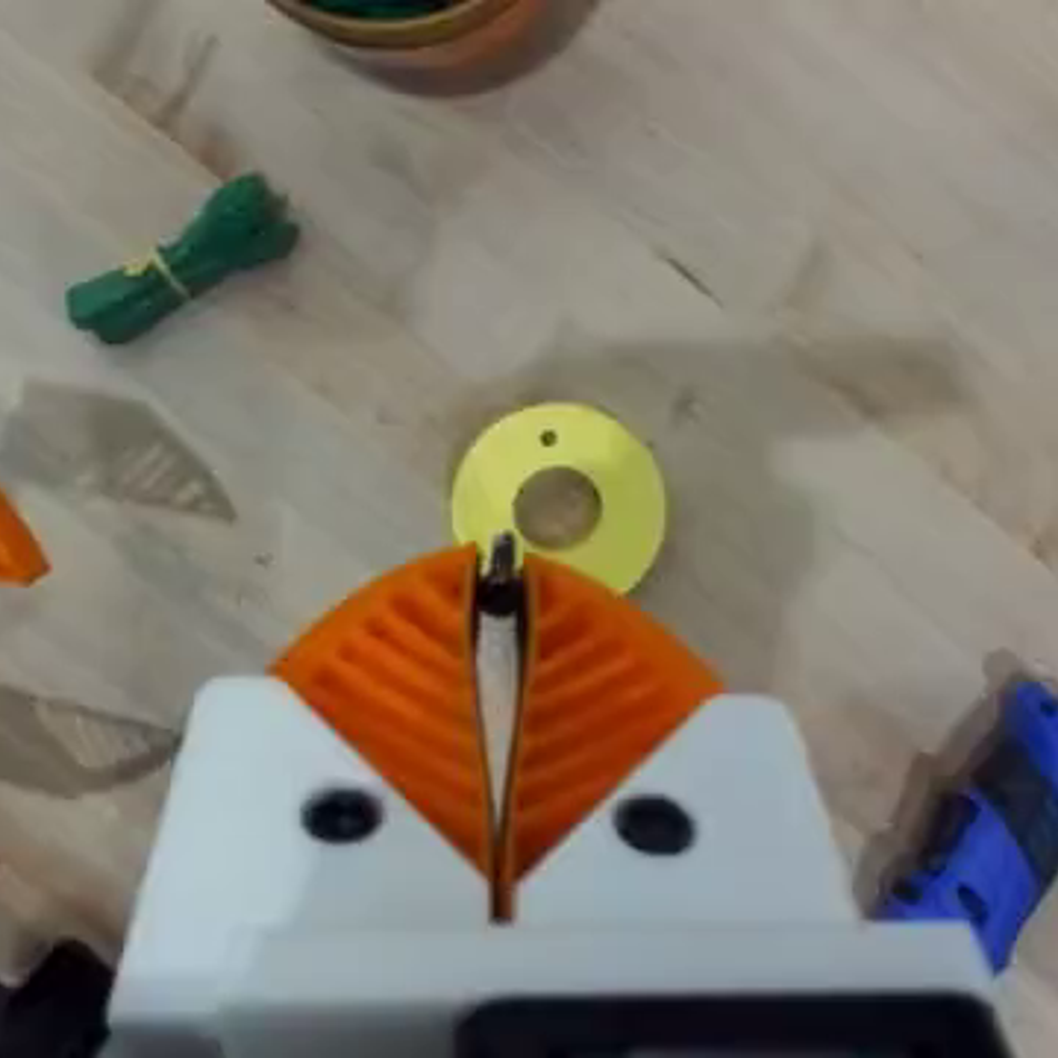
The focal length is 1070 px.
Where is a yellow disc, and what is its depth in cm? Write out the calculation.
Location: (559, 439)
Endpoints: (465, 455), (663, 519)
Size in the image = √((663 - 465)² + (519 - 455)²) = 208 px
Real size ≈ 8.6 cm
Depth = focal length × real size / size in the image = 1070 × 8.6 / 208 = 44.2 cm
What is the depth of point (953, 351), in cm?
44.3
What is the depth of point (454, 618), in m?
0.17
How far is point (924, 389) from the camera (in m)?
0.45
